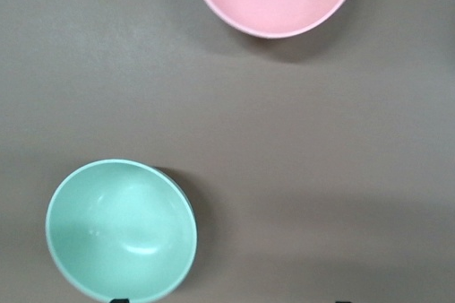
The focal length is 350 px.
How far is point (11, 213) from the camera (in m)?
0.36
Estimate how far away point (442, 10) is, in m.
0.31
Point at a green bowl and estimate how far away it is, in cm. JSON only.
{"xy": [122, 228], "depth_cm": 35.8}
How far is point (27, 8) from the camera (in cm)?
32.1
